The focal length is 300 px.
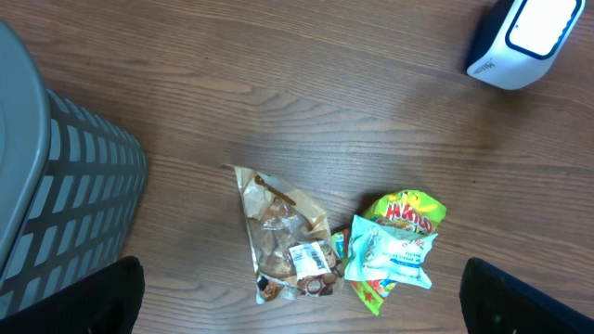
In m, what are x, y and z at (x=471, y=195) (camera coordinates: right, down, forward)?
(0.263, 0.041, 0.456)

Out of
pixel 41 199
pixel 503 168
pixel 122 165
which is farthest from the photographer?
pixel 503 168

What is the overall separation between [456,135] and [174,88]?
418mm

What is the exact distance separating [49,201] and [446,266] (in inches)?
18.87

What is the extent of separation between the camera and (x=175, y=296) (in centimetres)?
41.3

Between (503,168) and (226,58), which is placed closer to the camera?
(226,58)

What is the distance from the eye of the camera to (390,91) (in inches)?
17.55

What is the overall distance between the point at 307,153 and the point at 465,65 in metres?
0.279

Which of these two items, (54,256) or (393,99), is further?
(393,99)

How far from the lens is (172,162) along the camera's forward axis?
0.415m

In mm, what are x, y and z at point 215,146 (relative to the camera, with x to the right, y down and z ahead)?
(-116, -31, 421)

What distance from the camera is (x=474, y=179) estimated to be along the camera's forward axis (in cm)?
45.7

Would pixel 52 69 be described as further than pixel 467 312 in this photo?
Yes

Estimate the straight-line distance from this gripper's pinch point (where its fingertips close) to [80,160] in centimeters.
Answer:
20.6

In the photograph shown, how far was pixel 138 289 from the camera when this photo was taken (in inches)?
3.68

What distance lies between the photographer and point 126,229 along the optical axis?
1.261ft

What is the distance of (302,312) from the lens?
0.429 meters

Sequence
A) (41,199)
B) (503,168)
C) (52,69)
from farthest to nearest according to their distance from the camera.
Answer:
(503,168)
(52,69)
(41,199)

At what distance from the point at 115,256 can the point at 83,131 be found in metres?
0.217

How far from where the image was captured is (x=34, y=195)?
0.160 meters

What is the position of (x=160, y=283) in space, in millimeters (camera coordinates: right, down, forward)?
(-191, 159, 412)

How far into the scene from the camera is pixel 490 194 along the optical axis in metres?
0.459

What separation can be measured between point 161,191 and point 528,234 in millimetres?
554

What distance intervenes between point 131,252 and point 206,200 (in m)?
0.123

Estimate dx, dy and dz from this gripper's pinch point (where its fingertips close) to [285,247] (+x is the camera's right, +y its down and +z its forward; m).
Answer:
(-0.016, 0.069, 0.297)

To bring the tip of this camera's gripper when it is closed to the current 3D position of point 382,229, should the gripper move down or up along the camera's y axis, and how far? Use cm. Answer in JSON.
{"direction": "down", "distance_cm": 4.4}

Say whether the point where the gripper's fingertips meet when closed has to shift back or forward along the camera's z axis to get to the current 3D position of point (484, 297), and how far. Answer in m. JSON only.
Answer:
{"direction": "back", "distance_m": 0.017}
